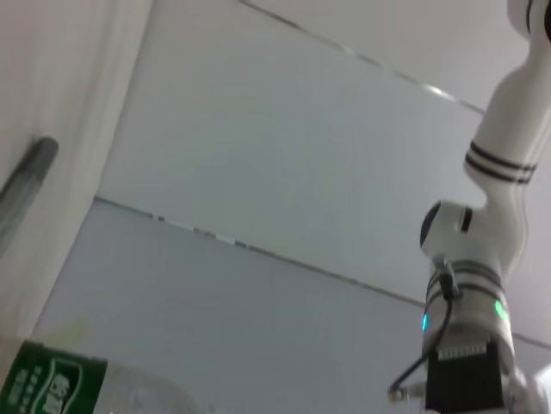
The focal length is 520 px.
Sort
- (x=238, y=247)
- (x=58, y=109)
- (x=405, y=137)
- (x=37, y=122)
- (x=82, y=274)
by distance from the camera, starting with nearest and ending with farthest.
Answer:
1. (x=37, y=122)
2. (x=58, y=109)
3. (x=82, y=274)
4. (x=405, y=137)
5. (x=238, y=247)

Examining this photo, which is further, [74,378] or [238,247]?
[238,247]

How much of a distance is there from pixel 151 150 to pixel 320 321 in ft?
1.349

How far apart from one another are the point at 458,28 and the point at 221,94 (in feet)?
1.212

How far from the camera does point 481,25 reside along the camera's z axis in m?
0.772

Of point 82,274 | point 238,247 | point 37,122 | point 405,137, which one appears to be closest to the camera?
point 37,122

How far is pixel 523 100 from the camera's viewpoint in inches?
19.97

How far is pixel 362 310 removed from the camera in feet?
3.224

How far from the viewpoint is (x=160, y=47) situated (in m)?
0.790

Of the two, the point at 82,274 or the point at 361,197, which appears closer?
the point at 82,274

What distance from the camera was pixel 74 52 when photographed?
1.080ft

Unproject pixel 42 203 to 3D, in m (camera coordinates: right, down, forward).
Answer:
(-0.186, -0.004, 0.410)

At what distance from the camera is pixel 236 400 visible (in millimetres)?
716

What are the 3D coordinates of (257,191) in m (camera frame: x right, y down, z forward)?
(-0.042, -0.031, 0.924)

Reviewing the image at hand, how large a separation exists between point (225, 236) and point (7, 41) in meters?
0.781

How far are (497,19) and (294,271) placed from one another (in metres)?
0.537

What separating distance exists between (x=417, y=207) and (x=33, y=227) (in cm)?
69.8

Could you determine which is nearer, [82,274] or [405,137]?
[82,274]

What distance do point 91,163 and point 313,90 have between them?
359 millimetres

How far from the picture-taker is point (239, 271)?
925mm

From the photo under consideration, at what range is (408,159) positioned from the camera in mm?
896

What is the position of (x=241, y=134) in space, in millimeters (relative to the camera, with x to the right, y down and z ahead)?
(-66, -122, 867)

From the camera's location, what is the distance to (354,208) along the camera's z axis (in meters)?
0.947
